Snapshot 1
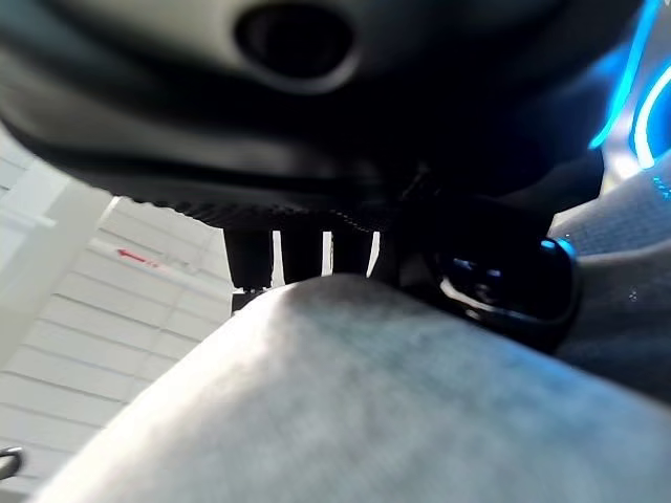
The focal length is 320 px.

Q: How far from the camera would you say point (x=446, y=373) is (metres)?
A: About 0.060 metres.
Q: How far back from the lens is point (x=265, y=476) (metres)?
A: About 0.051 metres.
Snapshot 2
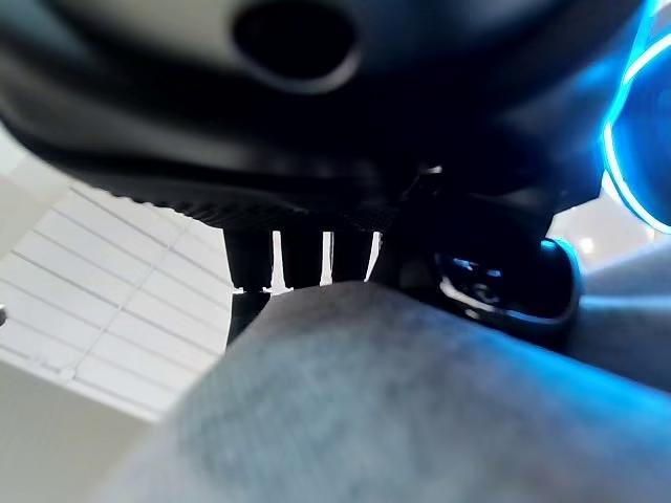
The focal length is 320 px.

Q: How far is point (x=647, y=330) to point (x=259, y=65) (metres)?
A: About 0.087 metres.
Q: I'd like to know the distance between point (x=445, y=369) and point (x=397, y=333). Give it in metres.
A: About 0.012 metres.
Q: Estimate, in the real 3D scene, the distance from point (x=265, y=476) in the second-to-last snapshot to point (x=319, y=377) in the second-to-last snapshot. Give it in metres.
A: About 0.018 metres.
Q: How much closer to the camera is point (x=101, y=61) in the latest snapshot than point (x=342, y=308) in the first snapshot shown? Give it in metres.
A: 0.032 metres.
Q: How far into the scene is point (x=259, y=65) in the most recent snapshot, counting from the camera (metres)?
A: About 0.046 metres.
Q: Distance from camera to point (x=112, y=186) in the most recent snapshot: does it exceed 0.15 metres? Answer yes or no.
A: No.
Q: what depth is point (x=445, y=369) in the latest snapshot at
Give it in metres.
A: About 0.061 metres.
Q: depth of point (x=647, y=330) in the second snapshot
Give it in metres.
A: About 0.064 metres.
